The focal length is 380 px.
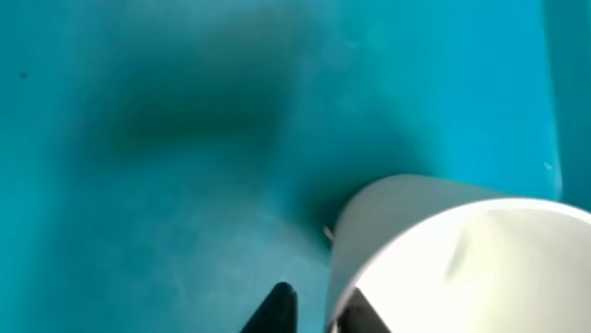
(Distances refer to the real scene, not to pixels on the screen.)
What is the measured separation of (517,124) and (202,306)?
156 mm

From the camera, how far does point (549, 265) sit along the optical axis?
0.11 m

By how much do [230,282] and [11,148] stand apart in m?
0.09

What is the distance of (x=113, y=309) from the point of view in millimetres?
149

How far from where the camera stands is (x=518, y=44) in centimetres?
15.5

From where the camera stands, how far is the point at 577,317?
0.337 feet

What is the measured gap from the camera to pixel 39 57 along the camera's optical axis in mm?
122

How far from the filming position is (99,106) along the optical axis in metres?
0.13

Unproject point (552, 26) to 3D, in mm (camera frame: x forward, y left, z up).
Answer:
(156, -110, 60)

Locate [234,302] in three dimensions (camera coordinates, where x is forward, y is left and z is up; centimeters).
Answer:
(15.9, 2.5, -5.6)

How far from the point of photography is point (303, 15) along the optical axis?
135mm

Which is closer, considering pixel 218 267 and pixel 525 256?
pixel 525 256

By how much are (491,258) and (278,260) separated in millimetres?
80

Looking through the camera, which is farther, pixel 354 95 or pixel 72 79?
pixel 354 95

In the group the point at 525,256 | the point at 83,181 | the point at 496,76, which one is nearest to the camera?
the point at 525,256

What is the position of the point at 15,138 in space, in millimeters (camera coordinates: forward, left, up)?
(127, 89, 9)

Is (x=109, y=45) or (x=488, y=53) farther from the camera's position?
(x=488, y=53)

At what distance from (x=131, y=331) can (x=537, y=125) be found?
194mm

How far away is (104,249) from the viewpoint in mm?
142

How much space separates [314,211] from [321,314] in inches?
1.94

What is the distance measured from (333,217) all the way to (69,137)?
9.9cm

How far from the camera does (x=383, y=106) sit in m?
0.15

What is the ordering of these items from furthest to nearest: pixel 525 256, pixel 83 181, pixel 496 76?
pixel 496 76
pixel 83 181
pixel 525 256
